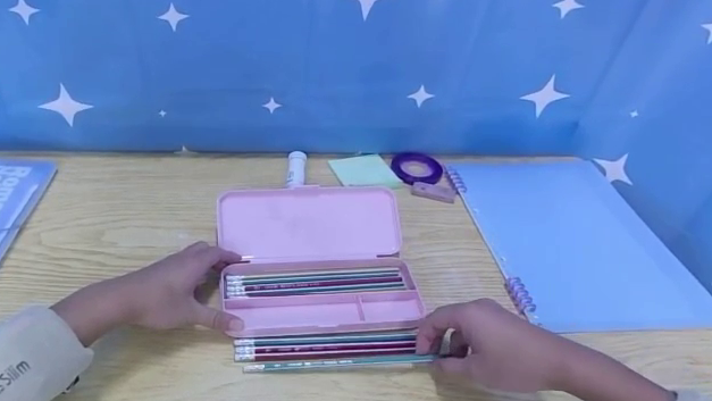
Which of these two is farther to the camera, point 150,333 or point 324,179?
point 324,179

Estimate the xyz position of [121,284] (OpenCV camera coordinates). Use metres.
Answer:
(-0.194, 0.078, 0.422)

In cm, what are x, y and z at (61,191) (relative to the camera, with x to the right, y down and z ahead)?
(-36.5, -1.3, 61.9)

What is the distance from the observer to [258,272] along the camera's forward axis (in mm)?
561

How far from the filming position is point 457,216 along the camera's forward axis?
0.687 metres

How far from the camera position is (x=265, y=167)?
731 millimetres

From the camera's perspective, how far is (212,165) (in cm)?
71.4

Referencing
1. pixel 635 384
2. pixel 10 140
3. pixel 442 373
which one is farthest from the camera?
pixel 10 140

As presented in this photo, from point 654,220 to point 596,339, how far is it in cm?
24.4

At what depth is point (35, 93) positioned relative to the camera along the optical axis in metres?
0.596

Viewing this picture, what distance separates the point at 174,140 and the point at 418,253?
1.142 ft

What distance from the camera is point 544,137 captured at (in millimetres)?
788

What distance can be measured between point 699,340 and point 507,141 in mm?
333

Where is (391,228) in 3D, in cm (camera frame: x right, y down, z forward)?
(3.7, 3.4, 60.9)

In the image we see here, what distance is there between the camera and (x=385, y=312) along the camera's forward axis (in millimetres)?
539

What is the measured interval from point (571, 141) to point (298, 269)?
45.7 centimetres

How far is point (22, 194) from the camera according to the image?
0.591m

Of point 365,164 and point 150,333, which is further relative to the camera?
point 365,164

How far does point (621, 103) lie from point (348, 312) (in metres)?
0.480

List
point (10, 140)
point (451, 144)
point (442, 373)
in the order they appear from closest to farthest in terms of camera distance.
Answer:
point (442, 373), point (10, 140), point (451, 144)

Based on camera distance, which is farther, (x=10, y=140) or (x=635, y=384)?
(x=10, y=140)

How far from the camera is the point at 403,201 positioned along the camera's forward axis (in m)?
0.693

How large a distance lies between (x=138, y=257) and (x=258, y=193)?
0.504 ft
